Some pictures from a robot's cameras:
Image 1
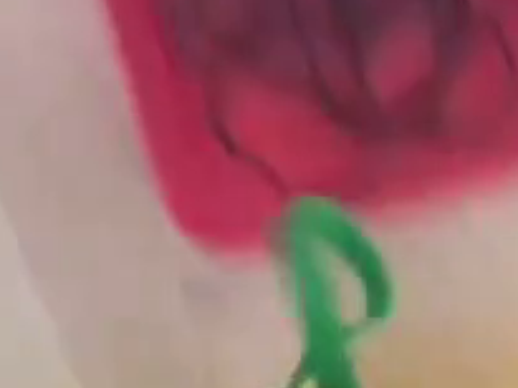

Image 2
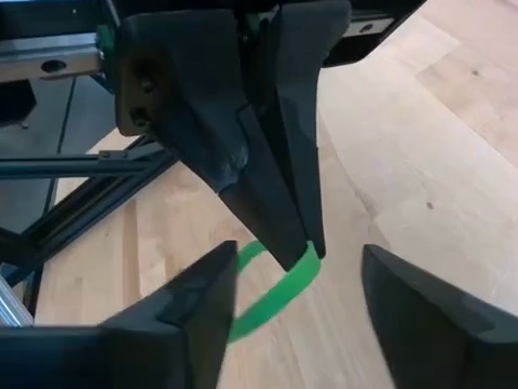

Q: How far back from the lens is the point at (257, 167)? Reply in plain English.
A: Roughly 10.4 cm from the viewpoint.
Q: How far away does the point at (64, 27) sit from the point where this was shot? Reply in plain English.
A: The camera is 10.0 cm from the point at (64, 27).
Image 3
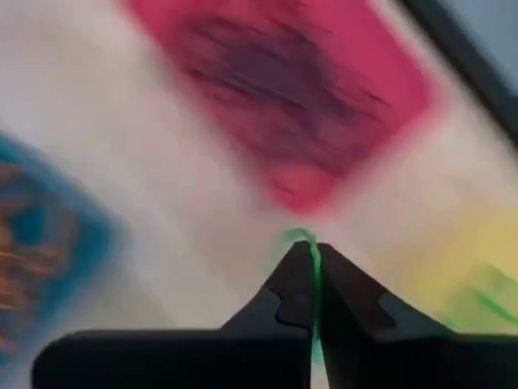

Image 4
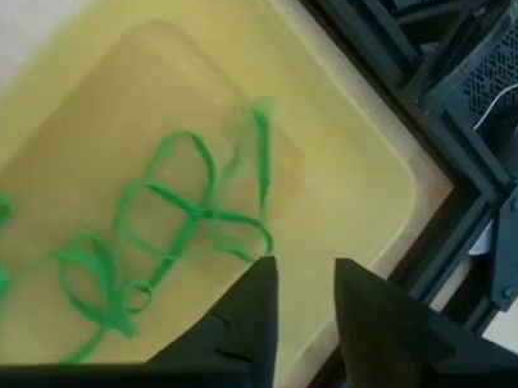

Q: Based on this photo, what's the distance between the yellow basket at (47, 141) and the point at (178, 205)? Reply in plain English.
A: Approximately 6.0 cm.
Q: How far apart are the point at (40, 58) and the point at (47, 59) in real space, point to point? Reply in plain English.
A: Looks like 0.3 cm.
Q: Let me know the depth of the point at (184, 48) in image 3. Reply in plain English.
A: Maybe 27.4 cm.
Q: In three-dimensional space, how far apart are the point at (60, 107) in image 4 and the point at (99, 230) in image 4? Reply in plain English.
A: They're about 5.4 cm apart.
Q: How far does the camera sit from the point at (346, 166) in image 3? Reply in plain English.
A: It's roughly 27.4 cm from the lens.
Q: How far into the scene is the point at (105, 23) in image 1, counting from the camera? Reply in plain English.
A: The depth is 26.4 cm.
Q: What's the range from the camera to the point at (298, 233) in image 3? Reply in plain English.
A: Maybe 27.3 cm.
